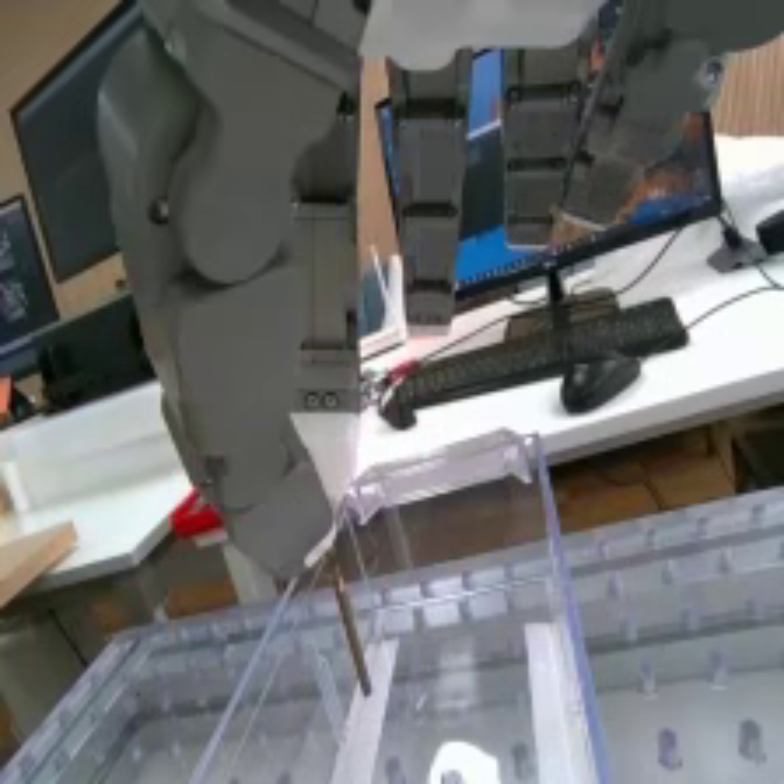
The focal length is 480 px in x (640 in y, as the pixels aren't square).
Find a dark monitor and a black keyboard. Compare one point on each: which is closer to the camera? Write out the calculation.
Dark monitor: pixel (54, 127), depth ~ 110.9 cm
Black keyboard: pixel (652, 327), depth ~ 66.7 cm
Comparison: 66.7 < 110.9
Closer to the camera: black keyboard
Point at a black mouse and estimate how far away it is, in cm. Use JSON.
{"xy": [586, 386], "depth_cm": 55.3}
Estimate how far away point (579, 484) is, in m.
1.681
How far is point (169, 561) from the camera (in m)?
0.790
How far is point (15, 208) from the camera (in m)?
1.213
